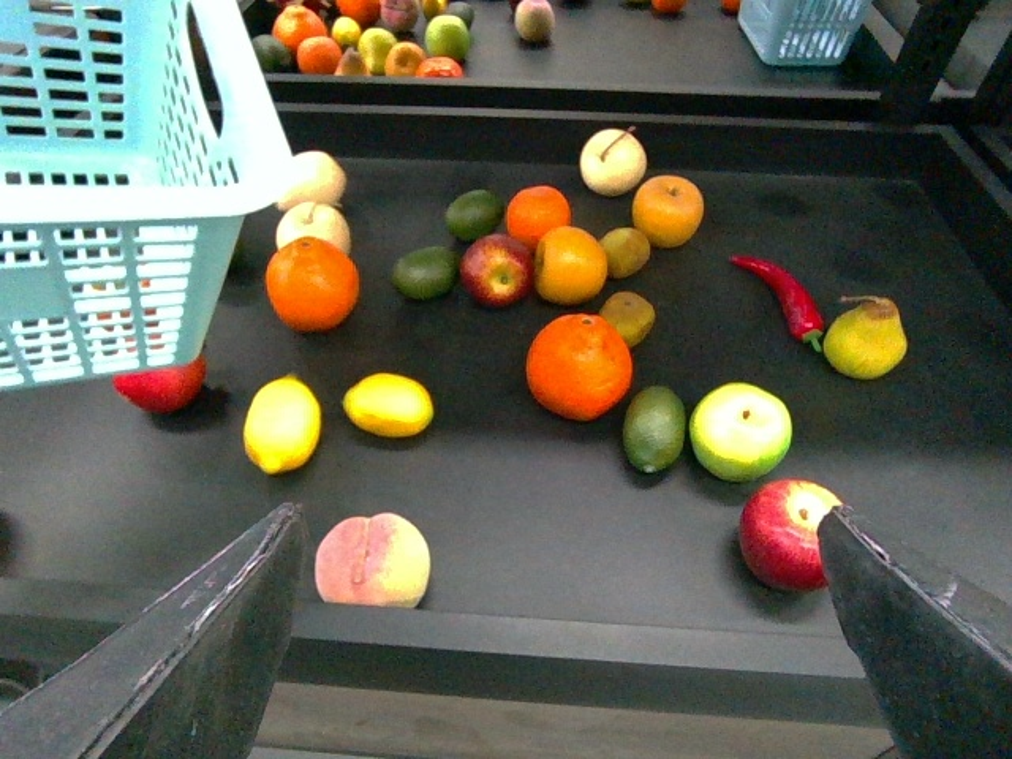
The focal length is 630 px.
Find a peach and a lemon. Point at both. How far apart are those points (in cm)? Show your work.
Peach: at (373, 562), depth ~ 44.4 cm
Lemon: at (282, 418), depth ~ 53.5 cm
Offset in the image plane ~ 13.7 cm
Depth offset = 53.5 - 44.4 = 9.1 cm
Total distance = sqrt(offset in the image plane**2 + depth offset**2) = sqrt(13.7**2 + 9.1**2) = 16.4 cm
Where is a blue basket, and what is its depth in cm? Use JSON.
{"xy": [138, 277], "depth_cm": 31.8}
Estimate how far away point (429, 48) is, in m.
1.220
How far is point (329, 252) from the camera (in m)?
0.643
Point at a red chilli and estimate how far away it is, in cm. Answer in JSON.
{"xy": [799, 307], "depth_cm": 67.7}
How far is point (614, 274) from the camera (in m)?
0.736
